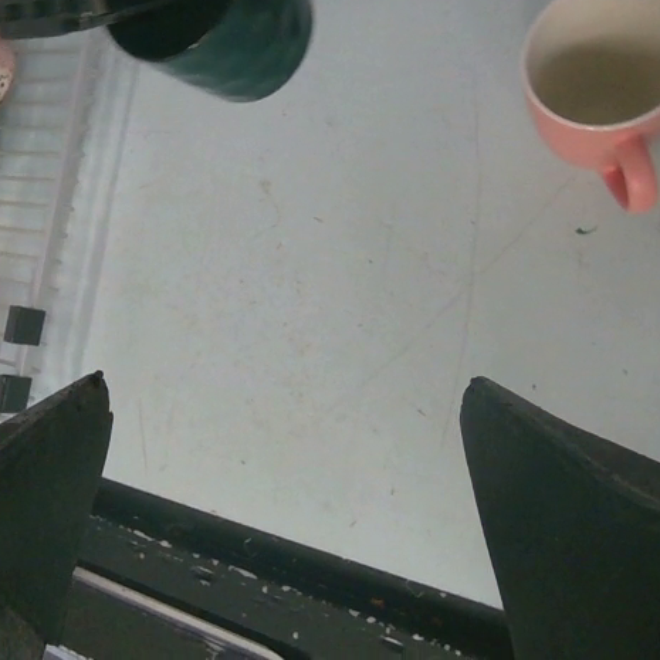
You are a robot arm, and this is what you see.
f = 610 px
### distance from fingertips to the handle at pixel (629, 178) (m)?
Estimated at 0.251 m.

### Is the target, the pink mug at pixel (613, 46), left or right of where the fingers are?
Hmm, right.

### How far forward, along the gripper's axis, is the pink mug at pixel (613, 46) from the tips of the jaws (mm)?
264 mm in the pointing direction.

